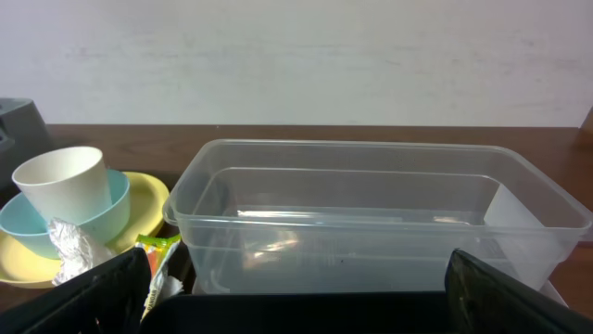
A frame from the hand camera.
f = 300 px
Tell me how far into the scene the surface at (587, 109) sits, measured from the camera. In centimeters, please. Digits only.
59.6
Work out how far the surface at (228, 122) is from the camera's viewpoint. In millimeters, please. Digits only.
633
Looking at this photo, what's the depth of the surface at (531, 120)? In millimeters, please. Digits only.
612
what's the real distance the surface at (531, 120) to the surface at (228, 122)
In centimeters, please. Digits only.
62.6
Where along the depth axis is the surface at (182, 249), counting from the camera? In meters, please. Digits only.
0.286
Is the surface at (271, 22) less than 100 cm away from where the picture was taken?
yes
